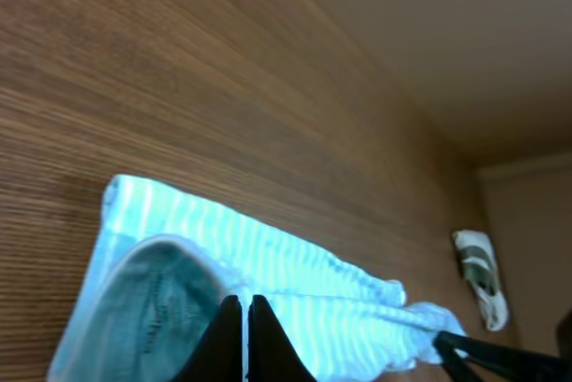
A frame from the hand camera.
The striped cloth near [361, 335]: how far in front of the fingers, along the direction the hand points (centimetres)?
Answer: 8.8 cm
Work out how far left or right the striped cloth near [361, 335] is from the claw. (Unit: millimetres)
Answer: Right: 72 mm
